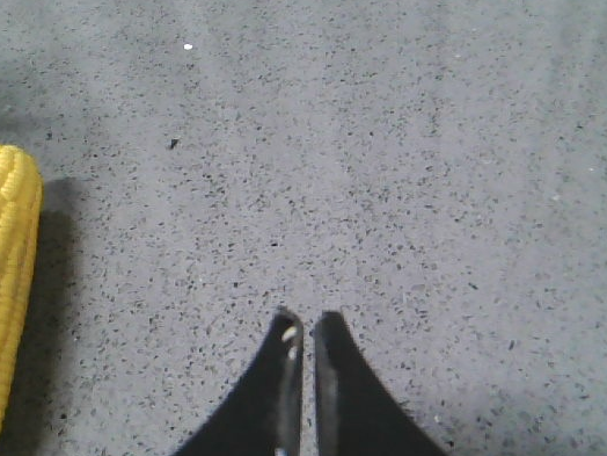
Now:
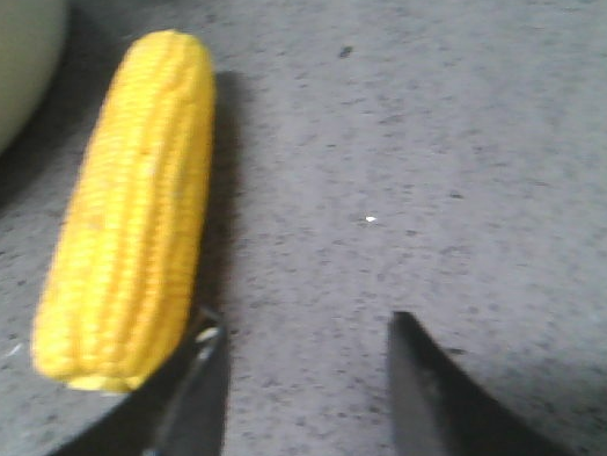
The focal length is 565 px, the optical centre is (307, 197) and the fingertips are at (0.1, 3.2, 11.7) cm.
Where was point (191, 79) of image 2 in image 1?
[11, 181]
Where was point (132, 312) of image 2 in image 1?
out of view
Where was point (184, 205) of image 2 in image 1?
out of view
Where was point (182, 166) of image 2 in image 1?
out of view
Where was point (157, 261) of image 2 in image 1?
out of view
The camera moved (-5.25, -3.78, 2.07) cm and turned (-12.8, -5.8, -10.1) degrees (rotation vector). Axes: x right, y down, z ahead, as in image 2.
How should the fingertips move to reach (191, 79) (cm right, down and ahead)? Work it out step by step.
Match in image 1: (11, 181)
Lens distortion: small
Without the rotation = (11, 181) rotated by (12.8, 5.8, 10.1) degrees = (88, 9)
Parallax in x = 88 - 191 = -103 px
Pixels from centre = 88 - 307 = -219 px
Depth = (focal length · move right - pixels from centre · move ahead) / parallax = (565 · (-5.25) - (-219) · 2.07) / (-103) = (-2966.25 - (-453.33)) / (-103) = -2512.92 / (-103) = 24.4 cm
Right of the camera = (x - centre x) · depth / focal length = (191 - 307) · 24.4 / 565 = -5.0 cm
Down from the camera = (y - centre y) · depth / focal length = (79 - 197) · 24.4 / 565 = -5.1 cm
From the fingertips = (right, down, depth) - fingertips = (-5.0, -5.1, 24.4) - (0.1, 3.2, 11.7) = (-5.1, -8.3, 12.7) cm
Between the fingers? no
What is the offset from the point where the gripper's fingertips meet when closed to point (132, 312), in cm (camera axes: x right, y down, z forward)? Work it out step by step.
Match in image 1: out of view, so can't triangulate
Depth by eye ≈ 19.1 cm
Right of the camera = (x - centre x) · depth / focal length = (132 - 307) · 19.1 / 565 = -5.9 cm
Down from the camera = (y - centre y) · depth / focal length = (312 - 197) · 19.1 / 565 = 3.9 cm
From the fingertips = (right, down, depth) - fingertips = (-5.9, 3.9, 19.1) - (0.1, 3.2, 11.7) = (-6.0, 0.7, 7.4) cm
Between the fingers? no
